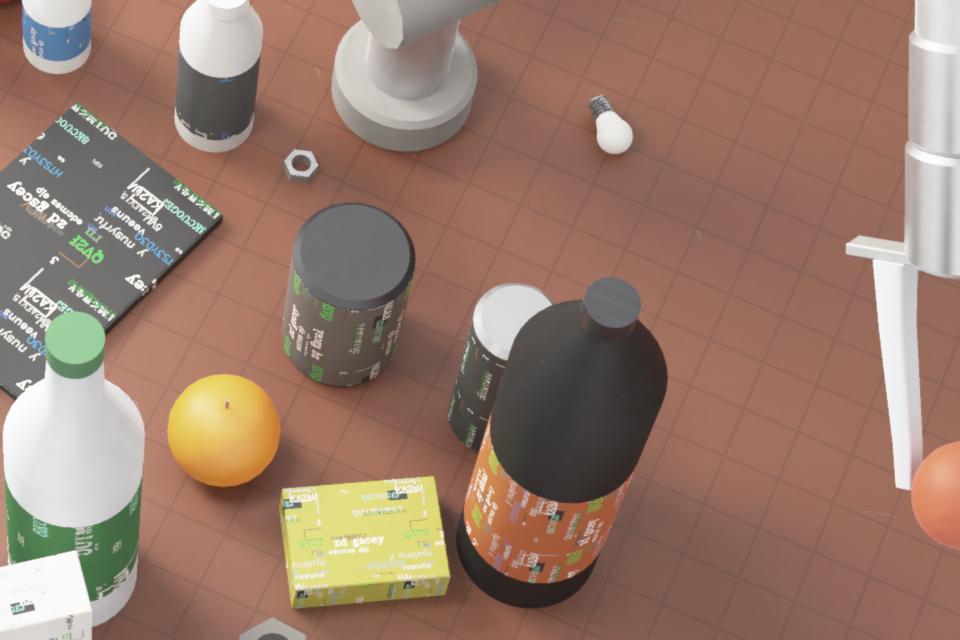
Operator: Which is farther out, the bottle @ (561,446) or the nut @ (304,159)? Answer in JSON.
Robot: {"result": "nut"}
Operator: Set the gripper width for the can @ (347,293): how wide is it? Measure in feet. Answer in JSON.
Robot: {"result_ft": 0.2}
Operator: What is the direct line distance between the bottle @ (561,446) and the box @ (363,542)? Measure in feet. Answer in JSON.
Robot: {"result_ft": 0.7}
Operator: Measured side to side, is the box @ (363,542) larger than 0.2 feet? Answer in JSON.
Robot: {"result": true}
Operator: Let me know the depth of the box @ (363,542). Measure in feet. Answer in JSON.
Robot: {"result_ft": 5.6}
